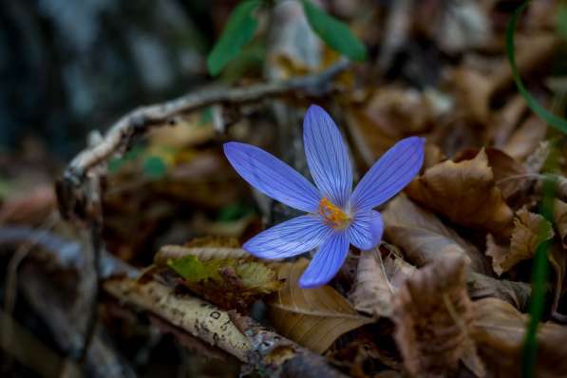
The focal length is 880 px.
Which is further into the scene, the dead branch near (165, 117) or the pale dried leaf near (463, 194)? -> dead branch
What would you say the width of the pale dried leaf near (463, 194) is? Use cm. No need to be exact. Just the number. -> 4
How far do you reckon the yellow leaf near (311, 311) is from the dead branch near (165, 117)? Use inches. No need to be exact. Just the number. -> 5
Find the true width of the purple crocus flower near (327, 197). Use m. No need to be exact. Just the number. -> 0.07
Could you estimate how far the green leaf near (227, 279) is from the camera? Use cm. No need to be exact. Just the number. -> 29
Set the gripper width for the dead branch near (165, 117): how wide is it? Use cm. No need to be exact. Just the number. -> 1
